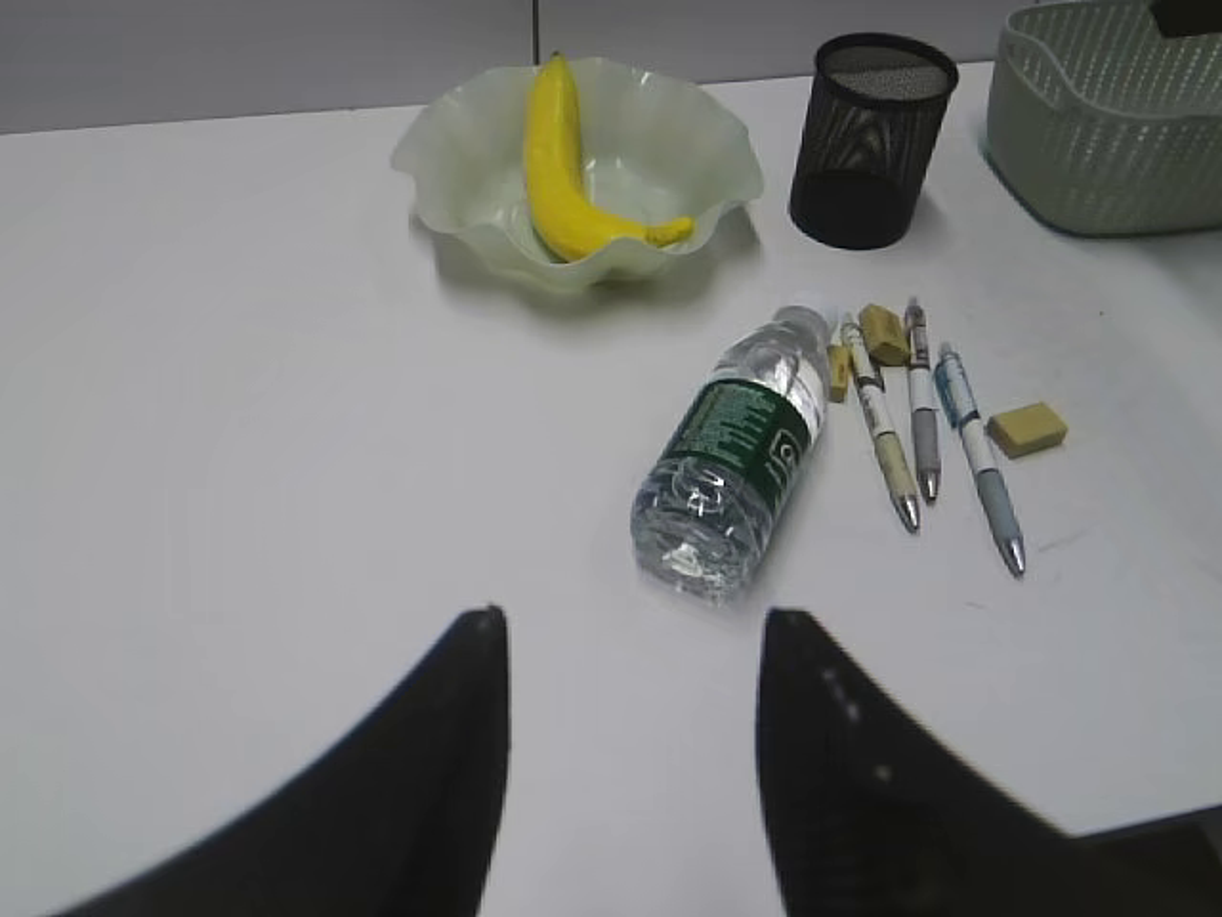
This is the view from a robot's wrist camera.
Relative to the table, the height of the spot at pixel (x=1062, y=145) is 55 mm.
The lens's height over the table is 348 mm.
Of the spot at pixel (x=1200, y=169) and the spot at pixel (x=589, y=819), the spot at pixel (x=1200, y=169) is higher.
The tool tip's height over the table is 236 mm.
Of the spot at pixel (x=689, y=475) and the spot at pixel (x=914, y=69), the spot at pixel (x=689, y=475) is lower.
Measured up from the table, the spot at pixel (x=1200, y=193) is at 39 mm.
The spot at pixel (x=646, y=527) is 31 mm above the table.
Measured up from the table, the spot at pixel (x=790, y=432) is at 46 mm.
